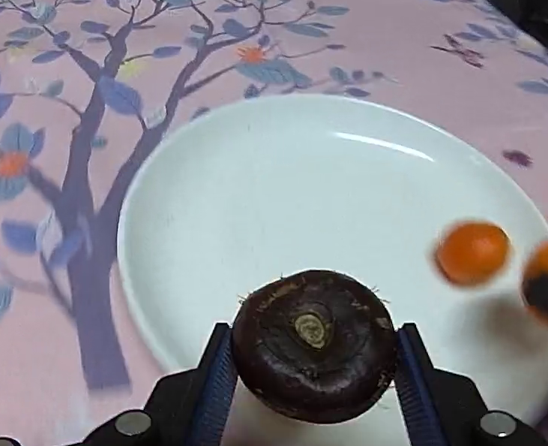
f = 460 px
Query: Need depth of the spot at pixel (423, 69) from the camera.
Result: 17.4 in
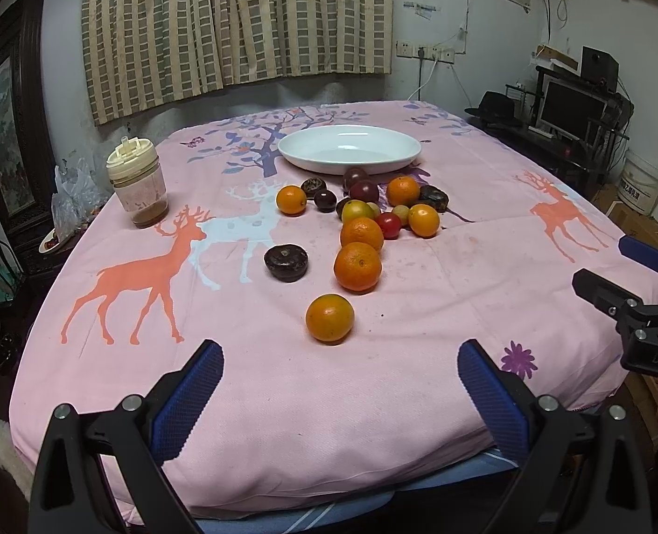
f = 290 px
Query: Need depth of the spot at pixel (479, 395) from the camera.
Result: 3.3 in
